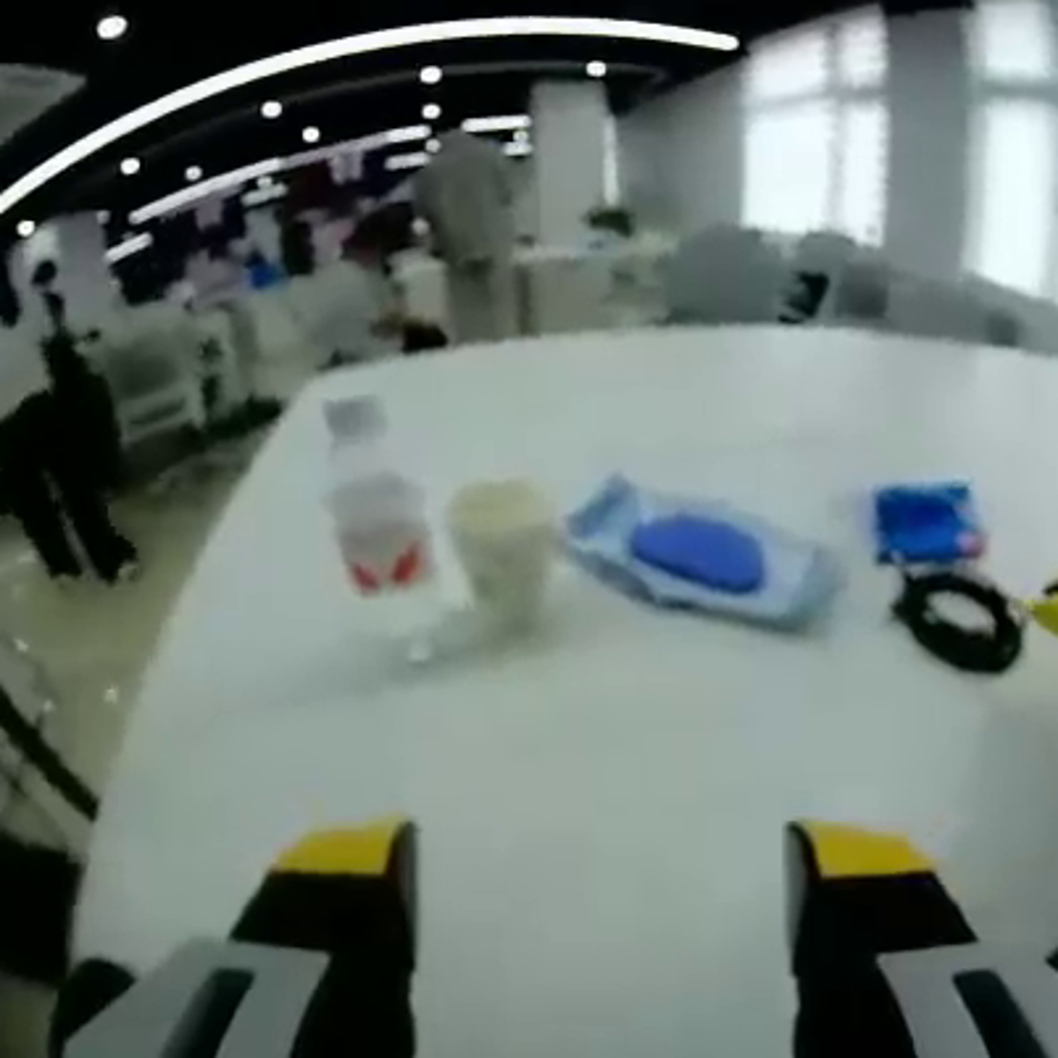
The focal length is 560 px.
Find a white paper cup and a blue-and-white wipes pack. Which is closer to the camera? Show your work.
White paper cup: at (503, 525), depth ≈ 32.5 cm
Blue-and-white wipes pack: at (680, 551), depth ≈ 41.7 cm
Depths: 32.5 < 41.7
Closer: white paper cup
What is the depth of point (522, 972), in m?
0.20
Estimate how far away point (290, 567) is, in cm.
44.0
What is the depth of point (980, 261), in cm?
194.4
